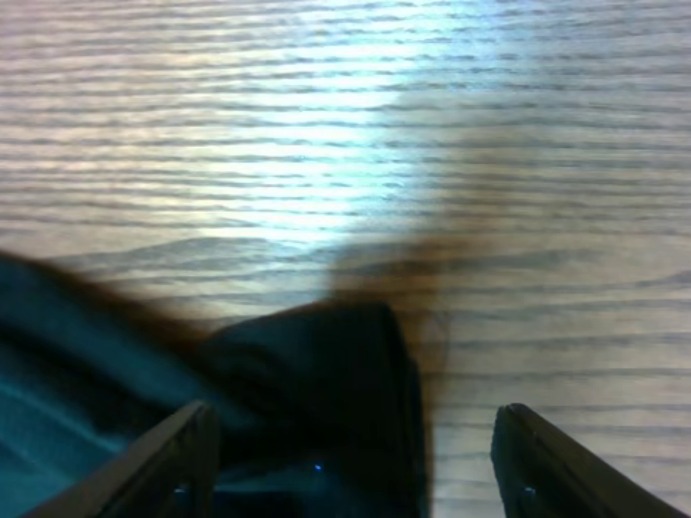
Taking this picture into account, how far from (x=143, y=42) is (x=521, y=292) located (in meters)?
0.136

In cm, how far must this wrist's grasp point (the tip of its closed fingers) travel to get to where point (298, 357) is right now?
5.9

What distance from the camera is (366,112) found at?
134 mm

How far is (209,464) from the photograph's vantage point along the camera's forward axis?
0.094 m

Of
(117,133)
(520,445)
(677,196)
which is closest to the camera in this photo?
(520,445)

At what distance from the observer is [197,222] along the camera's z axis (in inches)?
5.99

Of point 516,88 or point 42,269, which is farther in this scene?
point 42,269

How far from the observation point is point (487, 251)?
0.137 m

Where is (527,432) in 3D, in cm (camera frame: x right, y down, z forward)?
(3.1, 2.9, 7.8)

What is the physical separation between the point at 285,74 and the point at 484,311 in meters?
0.092

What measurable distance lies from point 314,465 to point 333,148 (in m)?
0.101

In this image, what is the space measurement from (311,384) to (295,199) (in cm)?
6.0

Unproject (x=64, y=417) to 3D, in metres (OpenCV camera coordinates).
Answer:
(-0.097, 0.055, 0.161)

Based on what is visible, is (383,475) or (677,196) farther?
(383,475)

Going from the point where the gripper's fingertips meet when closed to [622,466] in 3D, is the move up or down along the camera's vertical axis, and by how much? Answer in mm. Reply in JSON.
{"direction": "down", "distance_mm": 32}

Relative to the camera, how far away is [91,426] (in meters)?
0.160

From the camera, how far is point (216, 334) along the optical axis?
0.524ft

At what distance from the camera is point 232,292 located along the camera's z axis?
0.513 feet

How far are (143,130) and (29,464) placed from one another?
133mm

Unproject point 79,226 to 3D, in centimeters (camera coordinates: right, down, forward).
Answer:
(-9.1, -1.1, 16.1)

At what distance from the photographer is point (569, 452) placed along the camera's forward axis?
0.227 ft

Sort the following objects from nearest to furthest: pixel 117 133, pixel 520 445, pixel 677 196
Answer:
pixel 520 445 < pixel 677 196 < pixel 117 133

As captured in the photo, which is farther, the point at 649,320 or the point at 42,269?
the point at 42,269

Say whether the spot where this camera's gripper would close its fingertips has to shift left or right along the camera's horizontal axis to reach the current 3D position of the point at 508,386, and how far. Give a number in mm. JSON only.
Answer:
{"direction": "right", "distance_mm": 50}

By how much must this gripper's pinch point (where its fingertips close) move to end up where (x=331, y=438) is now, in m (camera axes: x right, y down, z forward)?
(-0.006, 0.025, 0.059)

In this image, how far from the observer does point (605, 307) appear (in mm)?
135

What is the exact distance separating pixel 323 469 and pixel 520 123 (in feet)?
0.402
